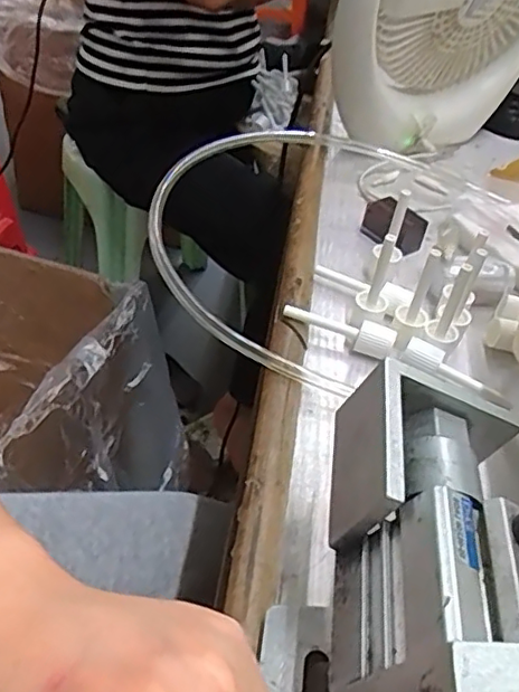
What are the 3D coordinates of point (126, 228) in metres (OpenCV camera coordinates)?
(-0.214, -0.189, 1.042)

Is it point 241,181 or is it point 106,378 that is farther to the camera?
point 241,181

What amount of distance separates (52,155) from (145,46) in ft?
2.779

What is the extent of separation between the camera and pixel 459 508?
7.35 inches

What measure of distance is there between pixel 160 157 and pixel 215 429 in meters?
0.455

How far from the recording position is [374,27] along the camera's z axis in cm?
46.5

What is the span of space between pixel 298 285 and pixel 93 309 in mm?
478

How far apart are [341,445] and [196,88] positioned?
788 millimetres

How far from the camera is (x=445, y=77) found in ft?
1.802

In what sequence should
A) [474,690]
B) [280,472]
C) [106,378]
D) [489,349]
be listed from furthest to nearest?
1. [106,378]
2. [489,349]
3. [280,472]
4. [474,690]

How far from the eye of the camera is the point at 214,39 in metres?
0.862

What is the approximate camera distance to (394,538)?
198mm

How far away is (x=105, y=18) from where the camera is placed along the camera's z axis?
2.700 feet

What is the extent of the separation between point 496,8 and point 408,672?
0.502m

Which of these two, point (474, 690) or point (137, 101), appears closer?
point (474, 690)

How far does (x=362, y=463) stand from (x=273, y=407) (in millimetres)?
115

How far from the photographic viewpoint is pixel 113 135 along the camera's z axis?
901 millimetres

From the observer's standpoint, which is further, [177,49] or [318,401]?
[177,49]

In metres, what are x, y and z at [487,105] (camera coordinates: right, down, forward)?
(0.193, -0.203, 0.550)

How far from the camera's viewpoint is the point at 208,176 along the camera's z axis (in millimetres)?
902

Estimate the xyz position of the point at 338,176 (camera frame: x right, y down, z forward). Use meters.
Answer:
(0.065, -0.140, 0.533)

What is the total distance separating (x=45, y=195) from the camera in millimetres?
1661

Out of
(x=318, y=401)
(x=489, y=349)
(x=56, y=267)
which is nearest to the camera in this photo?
(x=318, y=401)
